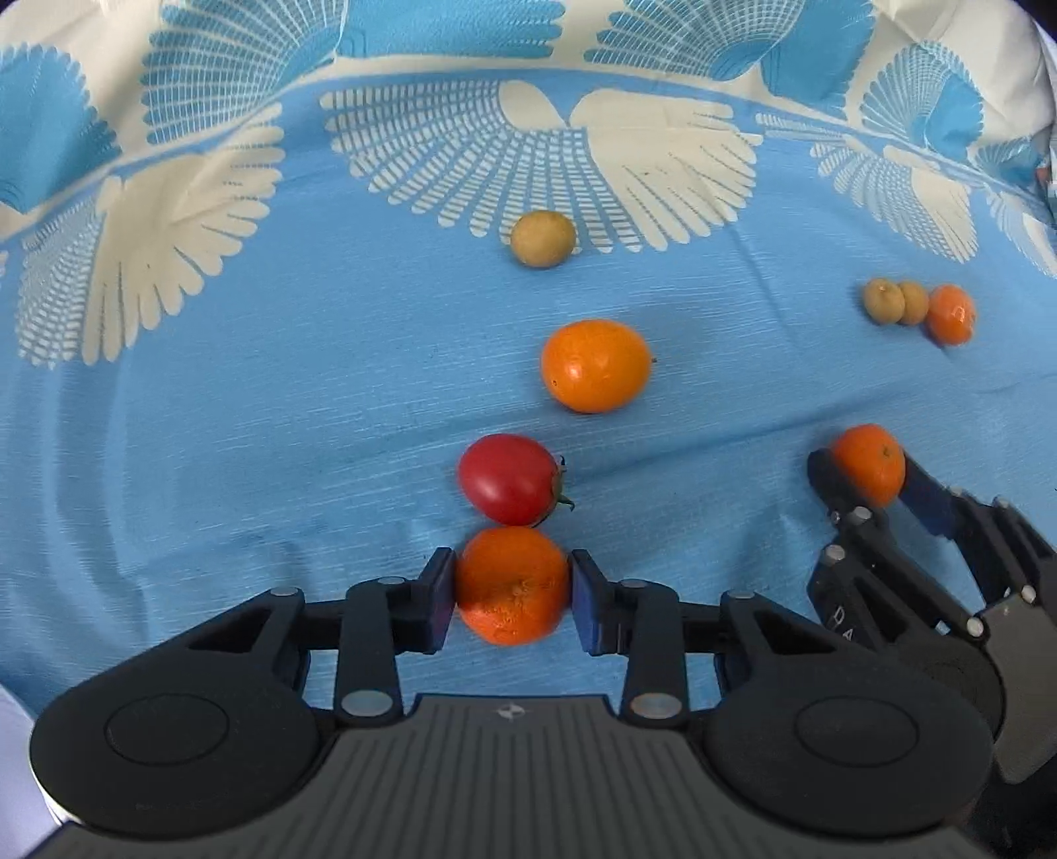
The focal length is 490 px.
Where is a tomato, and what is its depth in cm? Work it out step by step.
Position in the image: (508, 475)
Edges: (463, 491), (563, 468)
Apparent size = sqrt((563 - 463)^2 + (491 - 468)^2) = 103 px
Physical size ≈ 3.3 cm
Depth = focal length * physical size / apparent size = 490 * 3.3 / 103 = 15.7 cm
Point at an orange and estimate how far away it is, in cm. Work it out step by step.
Position in the image: (512, 577)
Edges: (512, 526), (512, 645)
Apparent size = 645 - 526 = 119 px
Physical size ≈ 3.5 cm
Depth = focal length * physical size / apparent size = 490 * 3.5 / 119 = 14.4 cm
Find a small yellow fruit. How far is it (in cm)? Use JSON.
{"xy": [915, 297], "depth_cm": 20.2}
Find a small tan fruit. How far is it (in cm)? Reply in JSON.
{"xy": [541, 236], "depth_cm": 19.4}
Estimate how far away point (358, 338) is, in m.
0.19
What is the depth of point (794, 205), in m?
0.24
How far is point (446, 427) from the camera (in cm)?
17.9
